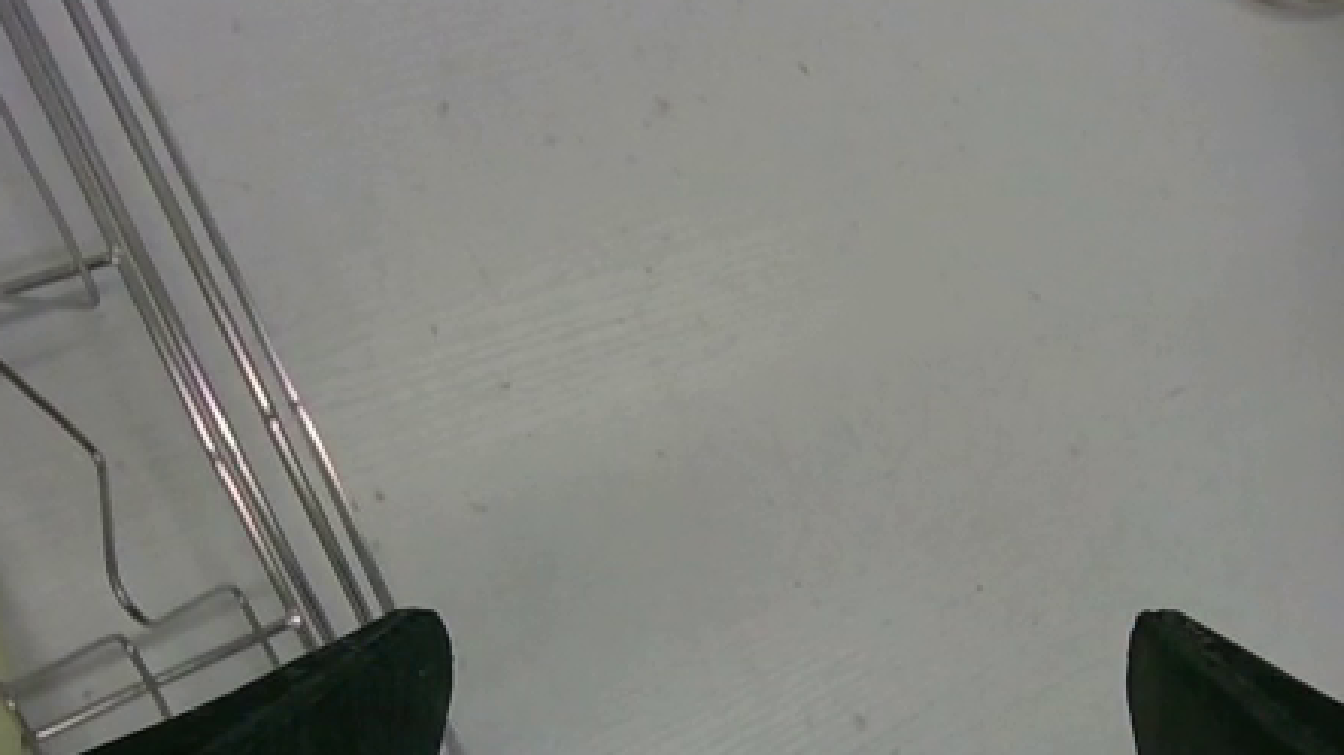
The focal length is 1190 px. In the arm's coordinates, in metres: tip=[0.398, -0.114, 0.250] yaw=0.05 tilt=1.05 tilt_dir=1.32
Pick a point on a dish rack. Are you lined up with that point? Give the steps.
Dish rack: at (56, 335)
Going straight down, the gripper lands at: (448, 623)
Gap right in the picture ≈ -0.108 m
Gap up in the picture ≈ 0.081 m
Picture right, in the arm's axes = (cos(yaw), sin(yaw)) = (cos(0.05), sin(0.05)) = (0.999, 0.050)
Picture up, in the arm's axes = (-sin(yaw), cos(yaw)) = (-0.050, 0.999)
Move = gap right × picture right + gap up × picture up = -0.108 × (0.999, 0.050) + 0.081 × (-0.050, 0.999) = (-0.112, 0.076) m
Goal = tip + move = (0.398, -0.114) + (-0.112, 0.076) = (0.286, -0.038) m
Distance to move = √((-0.112)² + 0.076²) = 0.135 m
Lined up (within 0.02 m)? 0.135 ≥ 0.02, so no
